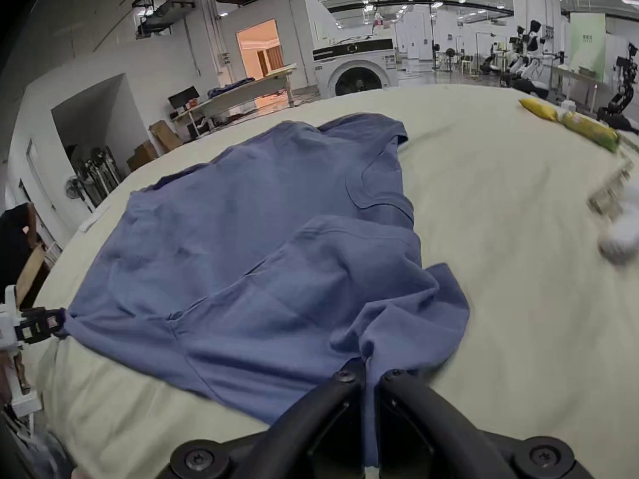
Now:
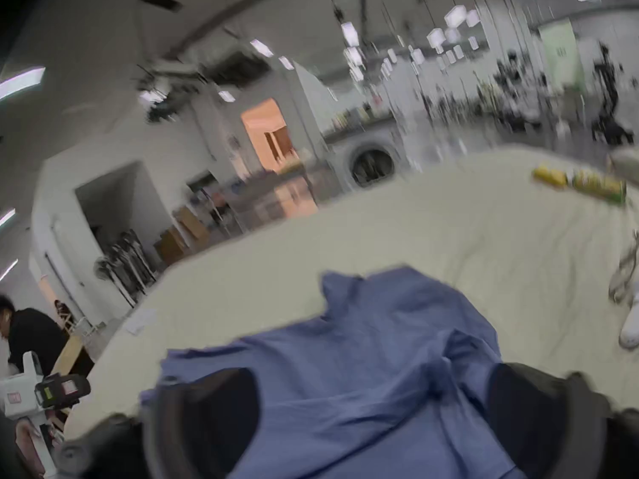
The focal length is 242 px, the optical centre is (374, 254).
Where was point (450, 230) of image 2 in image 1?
[413, 121]
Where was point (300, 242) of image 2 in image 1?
[257, 130]
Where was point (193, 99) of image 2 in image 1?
[188, 14]
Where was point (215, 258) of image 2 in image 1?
[175, 154]
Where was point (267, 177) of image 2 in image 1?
[246, 83]
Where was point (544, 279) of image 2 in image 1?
[510, 170]
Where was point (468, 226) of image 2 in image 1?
[435, 121]
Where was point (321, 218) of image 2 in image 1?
[287, 113]
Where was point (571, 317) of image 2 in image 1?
[539, 208]
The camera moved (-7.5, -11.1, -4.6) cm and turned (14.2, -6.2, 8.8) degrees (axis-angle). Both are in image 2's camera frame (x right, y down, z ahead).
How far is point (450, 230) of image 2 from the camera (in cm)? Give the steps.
Match in image 1: (413, 121)
Lens distortion: too large to triangulate
Estimated depth ≈ 52.2 cm
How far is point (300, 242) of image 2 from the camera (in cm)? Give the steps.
Match in image 1: (257, 130)
Lens distortion: too large to triangulate
Estimated depth ≈ 73.6 cm
